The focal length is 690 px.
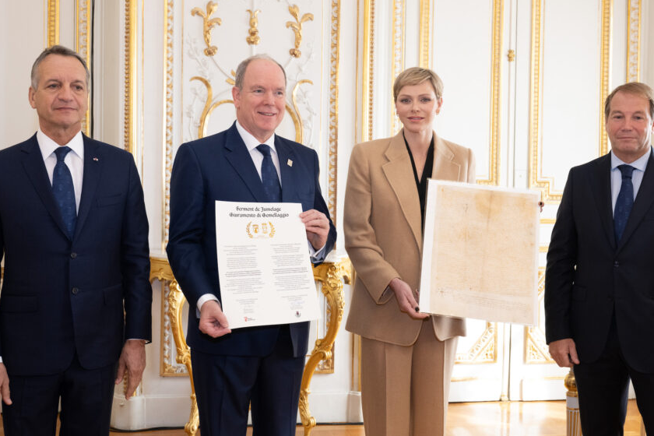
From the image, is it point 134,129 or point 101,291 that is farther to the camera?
point 134,129

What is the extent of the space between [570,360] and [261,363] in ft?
3.60

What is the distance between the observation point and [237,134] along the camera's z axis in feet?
7.01

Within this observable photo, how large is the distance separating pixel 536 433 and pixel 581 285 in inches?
80.7

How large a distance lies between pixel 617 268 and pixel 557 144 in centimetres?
269

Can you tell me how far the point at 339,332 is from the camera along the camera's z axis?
4355 millimetres

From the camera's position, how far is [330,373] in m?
4.32

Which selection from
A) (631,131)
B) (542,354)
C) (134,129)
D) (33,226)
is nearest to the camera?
(33,226)

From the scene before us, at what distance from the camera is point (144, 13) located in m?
4.03

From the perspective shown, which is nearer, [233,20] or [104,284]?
[104,284]

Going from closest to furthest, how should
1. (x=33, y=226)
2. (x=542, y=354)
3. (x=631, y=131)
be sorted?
1. (x=33, y=226)
2. (x=631, y=131)
3. (x=542, y=354)

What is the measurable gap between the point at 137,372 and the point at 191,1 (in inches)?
103

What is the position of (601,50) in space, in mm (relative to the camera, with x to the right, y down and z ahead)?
(1927, -1178, 4814)

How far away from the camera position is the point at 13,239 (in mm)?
1963

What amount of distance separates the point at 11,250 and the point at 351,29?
2.81 meters

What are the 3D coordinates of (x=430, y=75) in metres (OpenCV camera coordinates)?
(0.36, -0.50, 2.41)

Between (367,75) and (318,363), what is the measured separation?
5.86ft

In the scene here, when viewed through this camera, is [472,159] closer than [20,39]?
Yes

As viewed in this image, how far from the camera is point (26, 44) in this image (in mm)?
4316

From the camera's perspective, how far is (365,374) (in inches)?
98.1

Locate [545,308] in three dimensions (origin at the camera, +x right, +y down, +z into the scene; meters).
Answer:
(0.78, 0.32, 2.45)

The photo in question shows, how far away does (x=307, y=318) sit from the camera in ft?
6.74

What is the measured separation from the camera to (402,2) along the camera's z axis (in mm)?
4575
